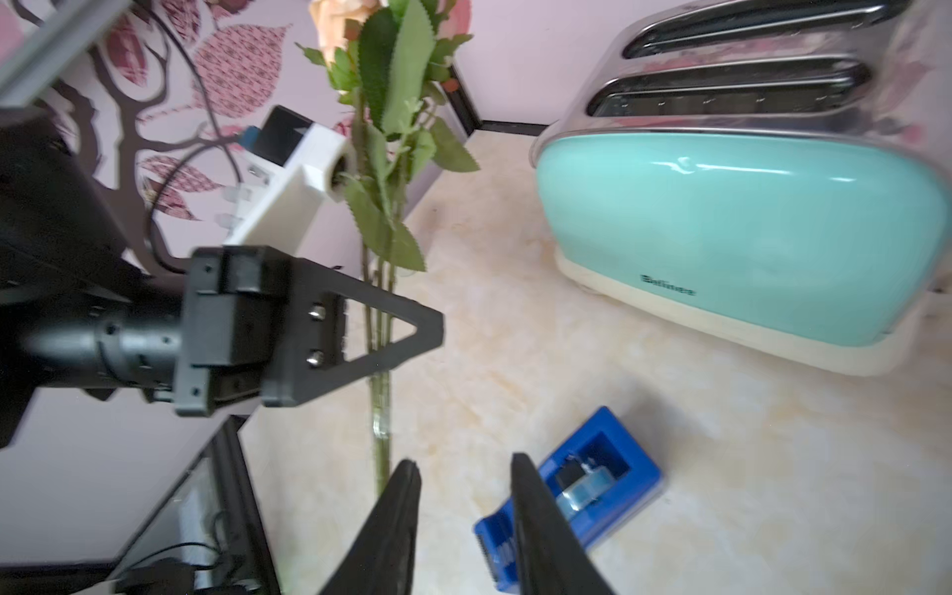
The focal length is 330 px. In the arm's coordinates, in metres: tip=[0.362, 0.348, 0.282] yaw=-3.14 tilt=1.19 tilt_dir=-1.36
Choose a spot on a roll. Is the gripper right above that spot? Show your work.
Roll: at (584, 489)
Going straight down, the gripper lands at: (603, 538)
Error right in the image ≈ -0.001 m
Error up in the image ≈ 0.025 m
Image right, in the arm's axes = (cos(yaw), sin(yaw)) = (cos(-3.14), sin(-3.14)) = (-1.000, -0.002)
Image up, in the arm's axes = (-sin(yaw), cos(yaw)) = (0.002, -1.000)
Move = error right × image right + error up × image up = -0.001 × (-1.000, -0.002) + 0.025 × (0.002, -1.000) = (0.001, -0.025) m
New position = tip + move = (0.362, 0.348) + (0.001, -0.025) = (0.363, 0.323) m
Length of the move = √(0.001² + (-0.025)²) = 0.025 m
Lined up (within 0.02 m)? 0.025 ≥ 0.02, so no
